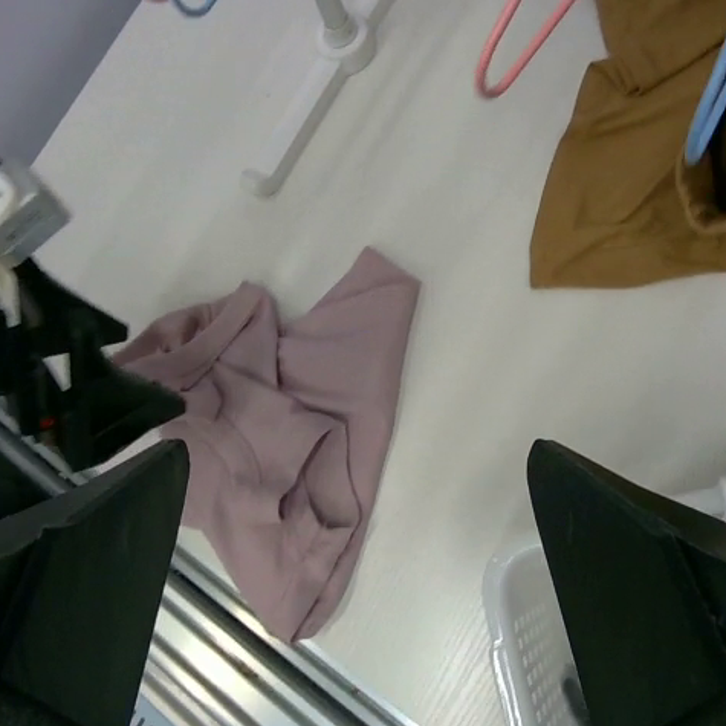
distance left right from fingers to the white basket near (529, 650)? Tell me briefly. Roughly 11 centimeters to the right.
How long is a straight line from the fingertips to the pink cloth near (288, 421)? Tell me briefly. Around 37 centimeters, I'd say.
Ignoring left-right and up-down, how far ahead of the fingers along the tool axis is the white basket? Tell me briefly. Looks like 3 centimeters.
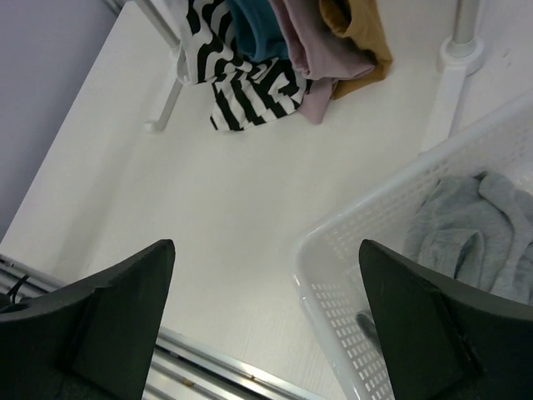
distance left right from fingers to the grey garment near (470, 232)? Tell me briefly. Roughly 19 centimeters to the right.
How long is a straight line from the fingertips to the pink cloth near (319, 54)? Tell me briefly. Around 31 centimeters, I'd say.
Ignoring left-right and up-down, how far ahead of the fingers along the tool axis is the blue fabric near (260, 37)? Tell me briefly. Looks like 34 centimeters.
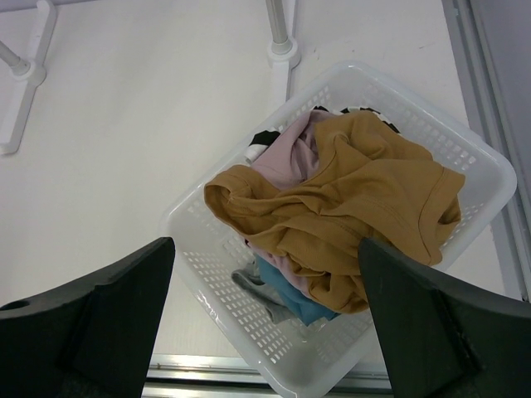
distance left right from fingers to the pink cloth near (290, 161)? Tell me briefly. Roughly 3 centimeters to the right.
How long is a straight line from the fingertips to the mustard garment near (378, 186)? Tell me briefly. Around 18 centimeters, I'd say.
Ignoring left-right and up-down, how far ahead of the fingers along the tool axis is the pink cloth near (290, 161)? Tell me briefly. Looks like 18 centimeters.
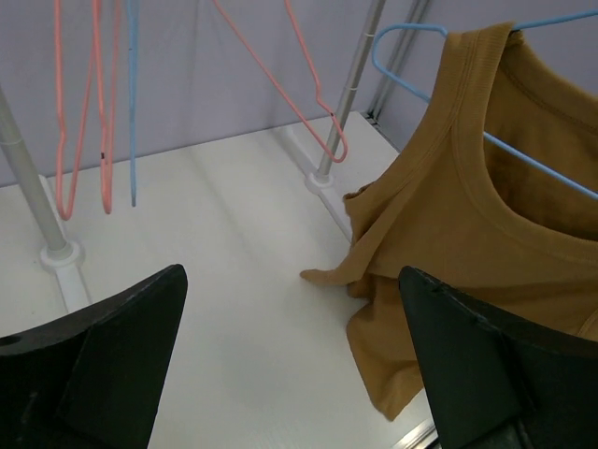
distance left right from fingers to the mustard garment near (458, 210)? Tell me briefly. Roughly 15 centimeters to the right.
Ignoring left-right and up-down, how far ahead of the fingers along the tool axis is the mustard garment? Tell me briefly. Looks like 15 centimeters.
